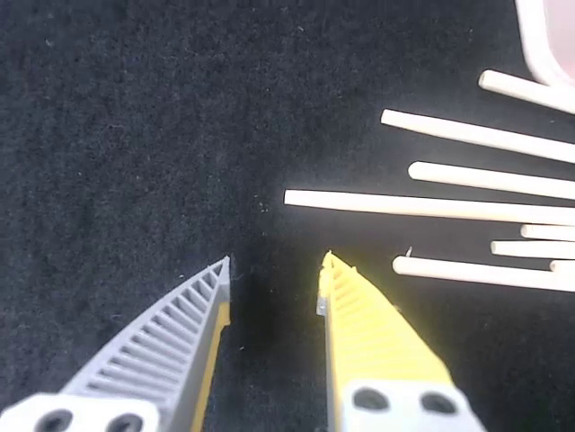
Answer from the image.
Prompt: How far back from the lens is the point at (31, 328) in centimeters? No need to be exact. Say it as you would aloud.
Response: Thirteen centimetres

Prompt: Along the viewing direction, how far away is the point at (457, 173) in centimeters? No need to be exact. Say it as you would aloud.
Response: Thirteen centimetres

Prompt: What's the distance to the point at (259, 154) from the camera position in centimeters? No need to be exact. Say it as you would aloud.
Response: Thirteen centimetres

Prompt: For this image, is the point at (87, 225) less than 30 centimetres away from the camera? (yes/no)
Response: Yes

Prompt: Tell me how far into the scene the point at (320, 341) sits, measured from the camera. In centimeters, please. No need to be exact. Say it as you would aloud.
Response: Thirteen centimetres

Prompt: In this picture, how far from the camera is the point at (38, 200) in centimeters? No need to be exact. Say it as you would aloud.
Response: Thirteen centimetres

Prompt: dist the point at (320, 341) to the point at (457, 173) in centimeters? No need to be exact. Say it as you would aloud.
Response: Seven centimetres

